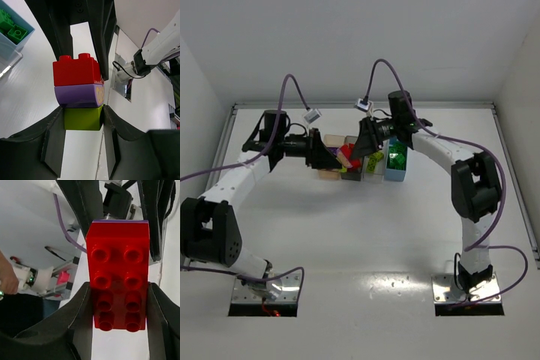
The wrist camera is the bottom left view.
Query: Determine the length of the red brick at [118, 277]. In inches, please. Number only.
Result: 2.5
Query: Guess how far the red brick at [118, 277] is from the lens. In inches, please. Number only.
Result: 5.1
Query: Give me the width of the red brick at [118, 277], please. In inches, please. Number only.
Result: 1.2
